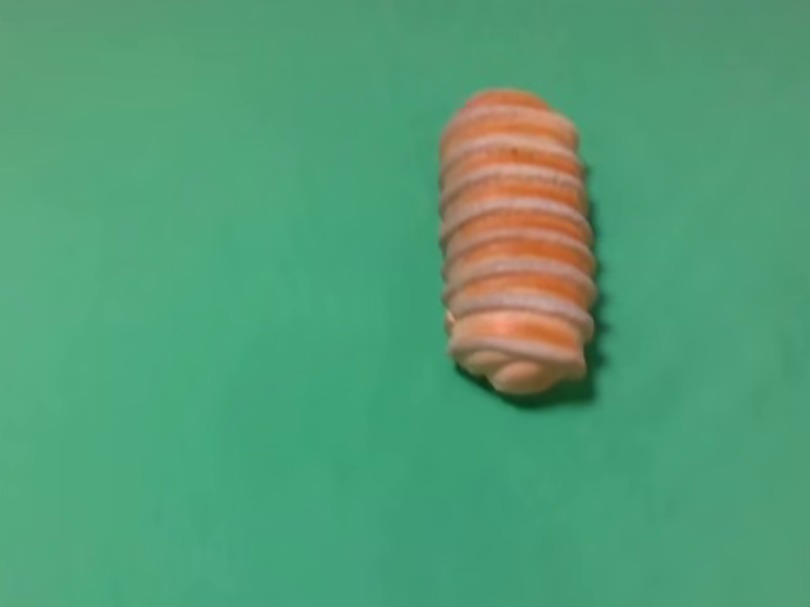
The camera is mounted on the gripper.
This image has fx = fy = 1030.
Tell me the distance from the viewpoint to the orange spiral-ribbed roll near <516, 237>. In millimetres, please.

418 mm

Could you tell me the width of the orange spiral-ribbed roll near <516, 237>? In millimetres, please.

62 mm

